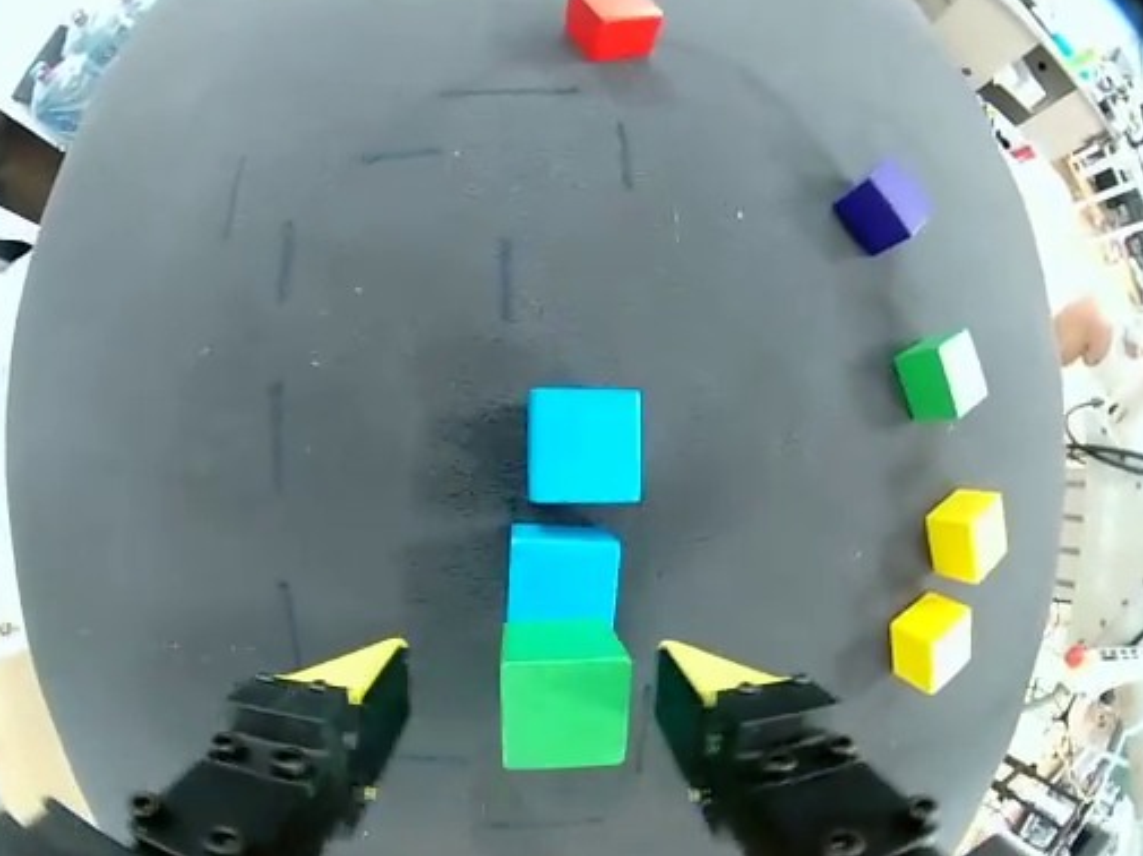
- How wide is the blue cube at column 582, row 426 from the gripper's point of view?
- 30 millimetres, roughly.
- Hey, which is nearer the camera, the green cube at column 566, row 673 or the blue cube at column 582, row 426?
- That would be the green cube.
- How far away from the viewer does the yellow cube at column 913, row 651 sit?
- Roughly 146 millimetres from the viewpoint.
